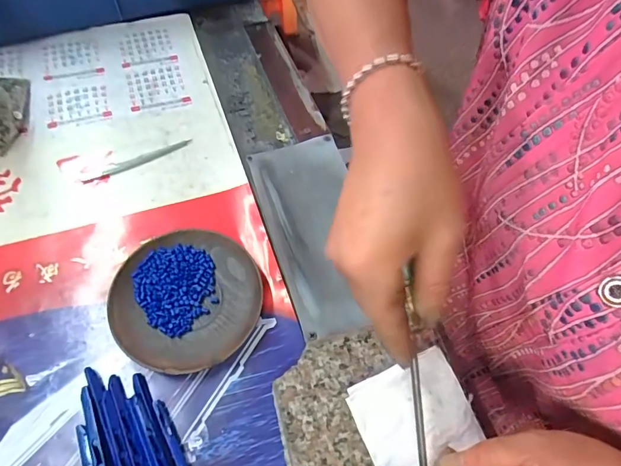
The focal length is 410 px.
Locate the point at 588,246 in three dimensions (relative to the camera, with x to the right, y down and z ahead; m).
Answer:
(0.138, 0.007, 0.203)

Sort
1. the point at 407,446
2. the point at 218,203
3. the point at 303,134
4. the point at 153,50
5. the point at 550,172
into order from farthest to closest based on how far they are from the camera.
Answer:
the point at 153,50 > the point at 303,134 > the point at 218,203 > the point at 407,446 > the point at 550,172

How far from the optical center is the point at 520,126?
230 mm

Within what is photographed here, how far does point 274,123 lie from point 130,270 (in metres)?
0.214

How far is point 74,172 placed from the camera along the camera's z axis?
39.2cm

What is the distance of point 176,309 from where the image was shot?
12.71 inches

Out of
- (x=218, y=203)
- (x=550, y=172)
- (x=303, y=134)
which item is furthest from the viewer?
(x=303, y=134)

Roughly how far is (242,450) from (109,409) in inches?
3.81

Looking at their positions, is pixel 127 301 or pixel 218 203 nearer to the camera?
pixel 127 301

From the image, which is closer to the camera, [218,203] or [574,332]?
[574,332]

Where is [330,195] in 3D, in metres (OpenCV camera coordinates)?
(0.019, -0.035, 0.386)

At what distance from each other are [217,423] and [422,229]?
207 mm

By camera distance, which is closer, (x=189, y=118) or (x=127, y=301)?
(x=127, y=301)

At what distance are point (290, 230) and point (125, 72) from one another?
0.280 meters

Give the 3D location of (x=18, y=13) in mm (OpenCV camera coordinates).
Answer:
(-330, -249, 464)

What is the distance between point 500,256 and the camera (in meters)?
0.265

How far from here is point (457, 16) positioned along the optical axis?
0.426m

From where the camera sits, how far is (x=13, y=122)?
405mm

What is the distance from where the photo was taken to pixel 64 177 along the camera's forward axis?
38.8cm

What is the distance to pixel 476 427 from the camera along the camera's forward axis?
0.280 m

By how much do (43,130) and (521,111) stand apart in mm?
432

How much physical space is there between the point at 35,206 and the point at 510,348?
0.418m

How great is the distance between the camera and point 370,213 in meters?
0.201
